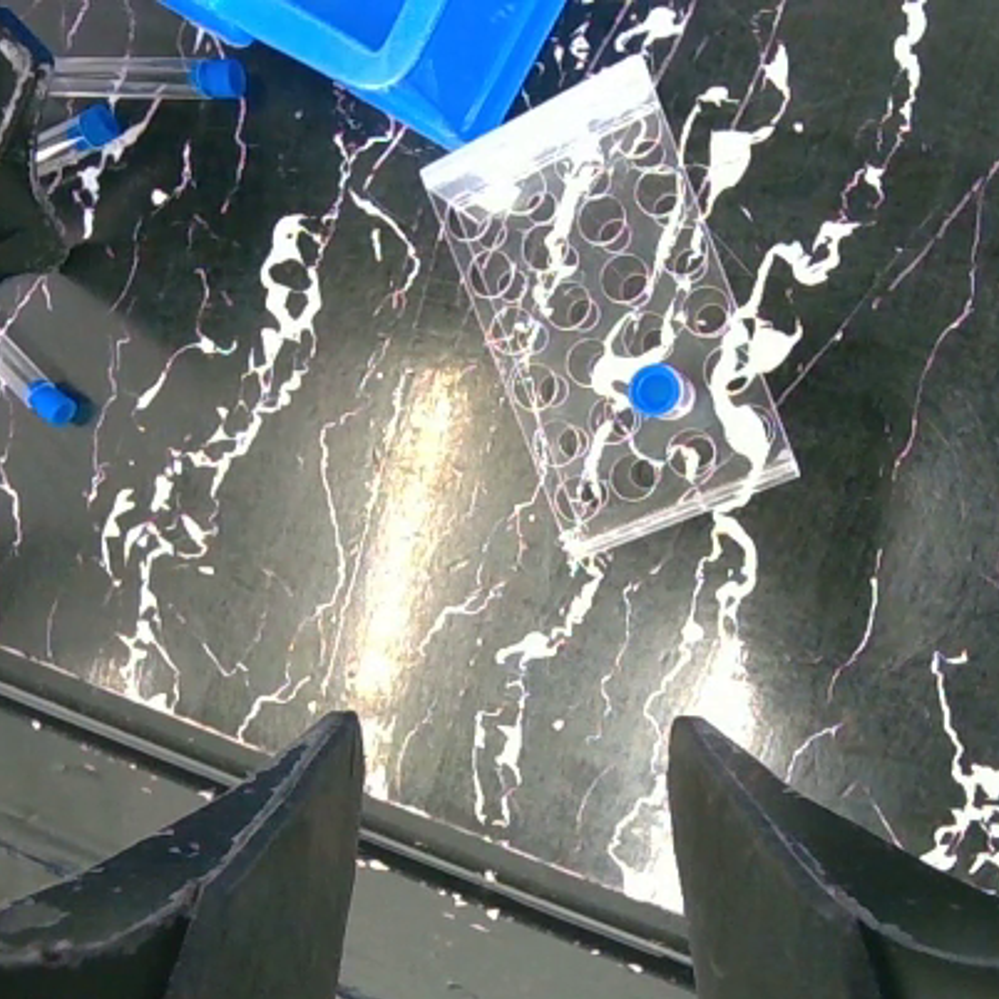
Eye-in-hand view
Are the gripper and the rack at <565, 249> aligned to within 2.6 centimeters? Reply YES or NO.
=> NO
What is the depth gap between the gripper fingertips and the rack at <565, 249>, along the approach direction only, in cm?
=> 22.2
